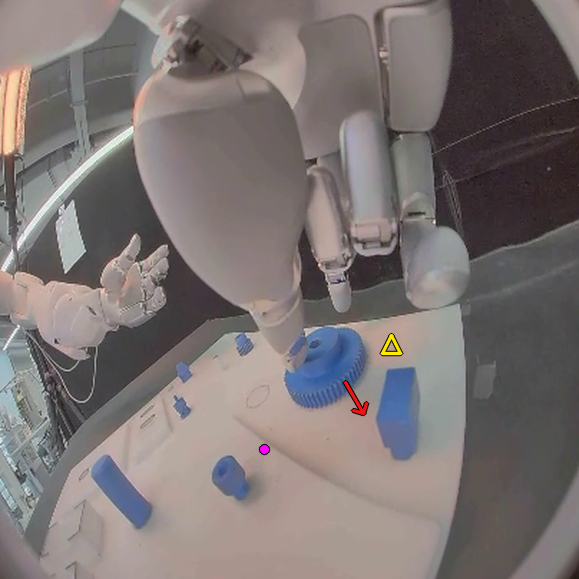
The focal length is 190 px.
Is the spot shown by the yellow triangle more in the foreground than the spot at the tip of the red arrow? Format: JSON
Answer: {"result": false}
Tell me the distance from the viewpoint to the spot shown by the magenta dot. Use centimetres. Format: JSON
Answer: {"result_cm": 9.6}
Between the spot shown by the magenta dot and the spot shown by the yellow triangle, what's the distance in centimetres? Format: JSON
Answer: {"result_cm": 10.0}
